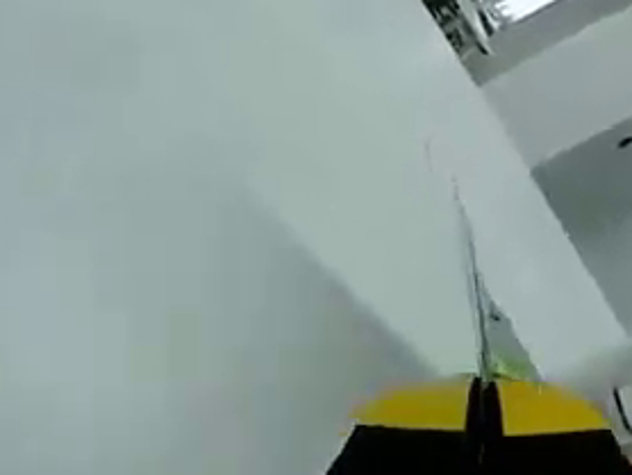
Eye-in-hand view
am i right that the spot at pixel (x=114, y=403) is further from camera than the spot at pixel (x=123, y=105)
Write 1 for yes and 0 for no.
0
Need to know how much deeper the spot at pixel (x=617, y=28) is than the spot at pixel (x=105, y=64). (in m) No need to be exact.
1.91 m
Depth reading at the spot at pixel (x=603, y=223) (m)? No need to be exact.
2.82 m
How far away does the spot at pixel (x=296, y=226) sit from the point where this was shot (m)? No need to be exact.
0.22 m
From the camera, how far is the spot at pixel (x=319, y=453) (m)? No need to be exact.
0.17 m
What is the Euclidean distance between the spot at pixel (x=319, y=453) and the spot at pixel (x=603, y=223) (m)? No need to be exact.
3.28 m
Distance from the spot at pixel (x=105, y=64) to the spot at pixel (x=617, y=28) (m)? No need to be exact.
2.77 m
